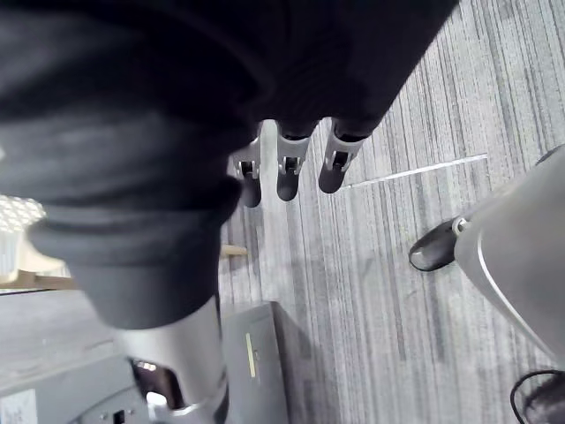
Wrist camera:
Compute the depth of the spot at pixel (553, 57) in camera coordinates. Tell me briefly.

17.2 inches, roughly.

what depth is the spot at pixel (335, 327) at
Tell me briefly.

Approximately 24.6 inches.

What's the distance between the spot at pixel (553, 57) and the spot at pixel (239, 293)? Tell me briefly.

Roughly 32.5 inches in a straight line.

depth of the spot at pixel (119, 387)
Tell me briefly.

Close to 13.6 inches.

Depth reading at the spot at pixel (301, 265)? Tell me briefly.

Approximately 26.3 inches.

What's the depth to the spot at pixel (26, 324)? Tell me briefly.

26.1 inches, roughly.

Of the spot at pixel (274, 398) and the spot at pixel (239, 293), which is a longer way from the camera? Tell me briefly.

That would be the spot at pixel (239, 293).

